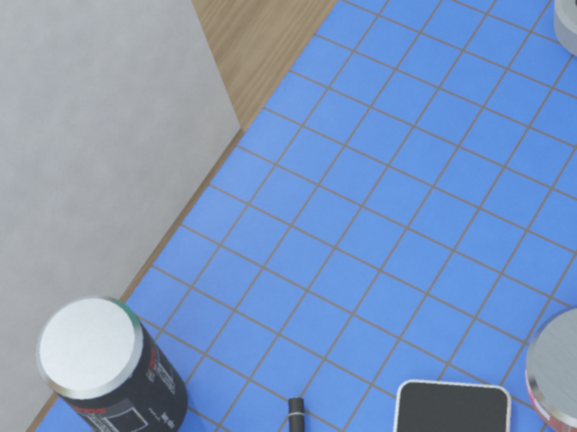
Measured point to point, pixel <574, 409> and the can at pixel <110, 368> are 0.284 meters apart.
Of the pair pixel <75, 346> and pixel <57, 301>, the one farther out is pixel <57, 301>.
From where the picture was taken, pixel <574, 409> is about 0.755 meters away.
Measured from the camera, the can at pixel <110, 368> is 0.724 meters away.
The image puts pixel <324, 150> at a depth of 0.909 meters.
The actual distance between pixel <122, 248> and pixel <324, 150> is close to 0.710 meters.
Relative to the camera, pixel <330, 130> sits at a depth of 0.916 meters.
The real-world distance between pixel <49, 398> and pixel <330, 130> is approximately 0.798 meters.
